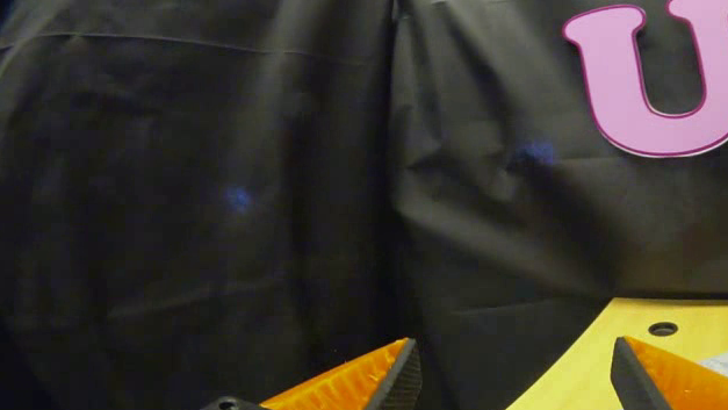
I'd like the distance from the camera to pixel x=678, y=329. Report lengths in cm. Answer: 41.7
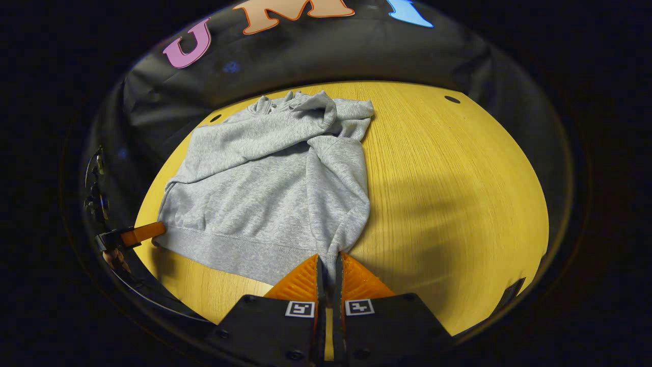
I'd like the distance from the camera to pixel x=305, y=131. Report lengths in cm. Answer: 22.2
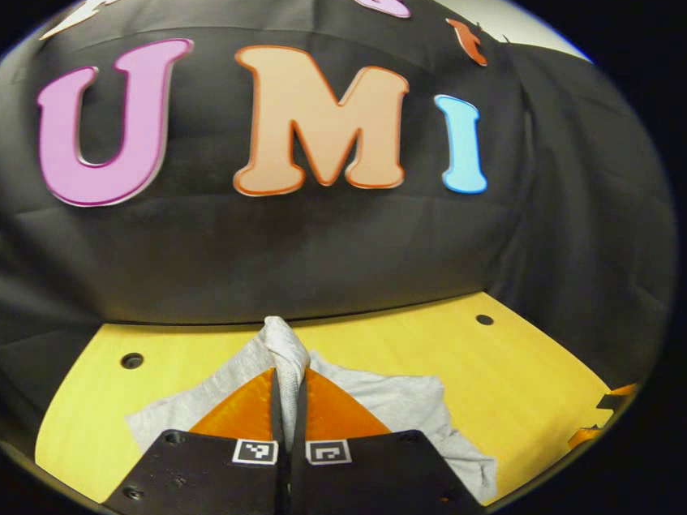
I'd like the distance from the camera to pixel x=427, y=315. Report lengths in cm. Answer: 64.7
